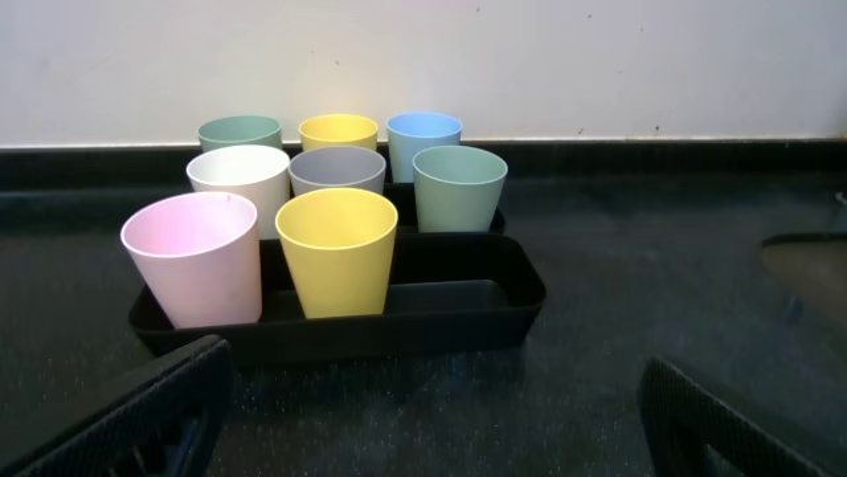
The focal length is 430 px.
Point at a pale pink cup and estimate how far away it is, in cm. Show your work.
Position in the image: (189, 237)
Edges: (186, 194), (196, 327)
Apparent span = sqrt((196 - 186)**2 + (327 - 194)**2) = 133 px
Real span ~ 8.5 cm
Depth = focal length * real span / apparent span = 430 * 8.5 / 133 = 27.5 cm
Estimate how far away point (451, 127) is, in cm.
43.3
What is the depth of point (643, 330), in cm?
31.5
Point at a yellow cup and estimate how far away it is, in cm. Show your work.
Position in the image: (336, 223)
Edges: (334, 188), (342, 315)
Apparent span = sqrt((342 - 334)**2 + (315 - 188)**2) = 127 px
Real span ~ 8.5 cm
Depth = focal length * real span / apparent span = 430 * 8.5 / 127 = 28.8 cm
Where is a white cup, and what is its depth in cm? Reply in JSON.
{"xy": [240, 170], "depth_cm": 35.4}
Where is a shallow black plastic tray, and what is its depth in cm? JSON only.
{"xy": [466, 289], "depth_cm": 34.4}
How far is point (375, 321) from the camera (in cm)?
26.2
